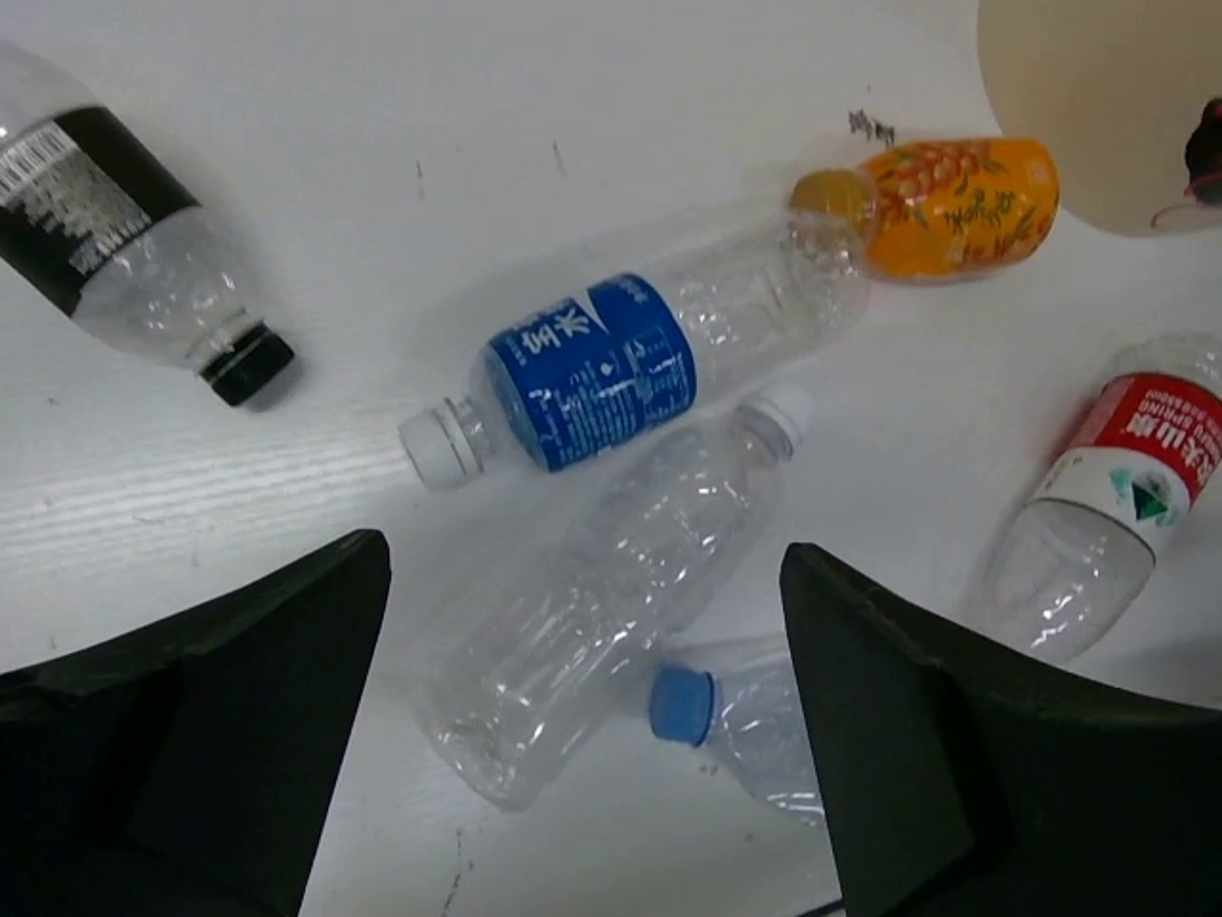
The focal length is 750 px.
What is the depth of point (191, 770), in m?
0.082
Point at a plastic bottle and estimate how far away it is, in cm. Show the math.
Location: (554, 648)
Edges: (442, 754), (795, 388)
Apparent size = √((795 - 442)² + (754 - 388)²) = 508 px
Real size ≈ 22.2 cm
Distance = focal length × real size / apparent size = 750 × 22.2 / 508 = 32.8 cm
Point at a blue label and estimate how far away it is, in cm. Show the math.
Location: (596, 371)
Edges: (507, 412), (679, 329)
Apparent size = √((679 - 507)² + (412 - 329)²) = 191 px
Real size ≈ 7.4 cm
Distance = focal length × real size / apparent size = 750 × 7.4 / 191 = 29.1 cm
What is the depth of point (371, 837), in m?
0.311
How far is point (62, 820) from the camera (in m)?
0.064
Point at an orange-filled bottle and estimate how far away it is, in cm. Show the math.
Location: (940, 209)
Edges: (922, 142), (929, 278)
Apparent size = √((929 - 922)² + (278 - 142)²) = 136 px
Real size ≈ 6.4 cm
Distance = focal length × real size / apparent size = 750 × 6.4 / 136 = 35.3 cm
